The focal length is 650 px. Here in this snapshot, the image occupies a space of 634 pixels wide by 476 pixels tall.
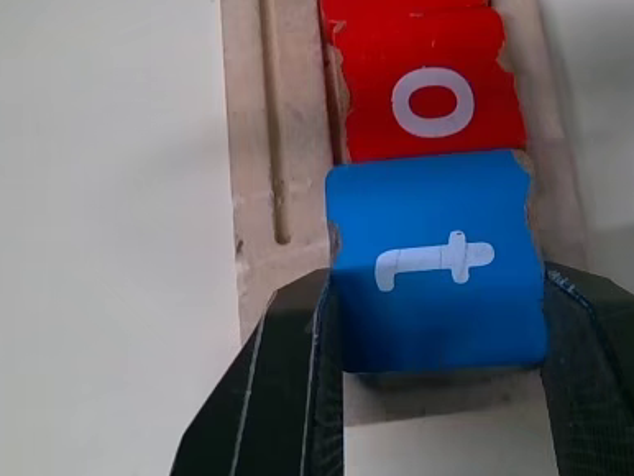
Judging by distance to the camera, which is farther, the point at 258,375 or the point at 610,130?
the point at 610,130

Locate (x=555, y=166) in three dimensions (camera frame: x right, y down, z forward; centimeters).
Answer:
(4.4, -1.3, 11.7)

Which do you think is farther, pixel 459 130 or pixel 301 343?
pixel 459 130

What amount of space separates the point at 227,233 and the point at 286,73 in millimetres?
33

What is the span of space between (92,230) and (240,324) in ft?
0.12

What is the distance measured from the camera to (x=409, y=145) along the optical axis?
108mm

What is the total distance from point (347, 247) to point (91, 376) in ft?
0.19

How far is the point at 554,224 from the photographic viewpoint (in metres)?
0.11

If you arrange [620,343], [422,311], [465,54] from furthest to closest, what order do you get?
[465,54] > [422,311] > [620,343]

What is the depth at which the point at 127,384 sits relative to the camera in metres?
0.12

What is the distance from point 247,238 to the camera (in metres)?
0.12

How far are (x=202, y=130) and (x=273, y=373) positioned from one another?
7.3 centimetres

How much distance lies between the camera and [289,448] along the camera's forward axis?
6.2 cm

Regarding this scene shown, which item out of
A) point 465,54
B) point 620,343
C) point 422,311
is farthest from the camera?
point 465,54

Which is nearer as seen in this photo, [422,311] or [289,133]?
[422,311]

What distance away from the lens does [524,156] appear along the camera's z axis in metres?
0.10

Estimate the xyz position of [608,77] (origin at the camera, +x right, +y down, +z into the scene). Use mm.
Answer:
(57, -32, 123)

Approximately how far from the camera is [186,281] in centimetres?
12.3

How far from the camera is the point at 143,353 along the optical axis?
0.398 feet

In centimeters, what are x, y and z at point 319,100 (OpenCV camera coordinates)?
(0.1, -2.6, 12.5)

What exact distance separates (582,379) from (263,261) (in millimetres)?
63

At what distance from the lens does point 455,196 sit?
0.09 m

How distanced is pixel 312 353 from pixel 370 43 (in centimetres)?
6.5
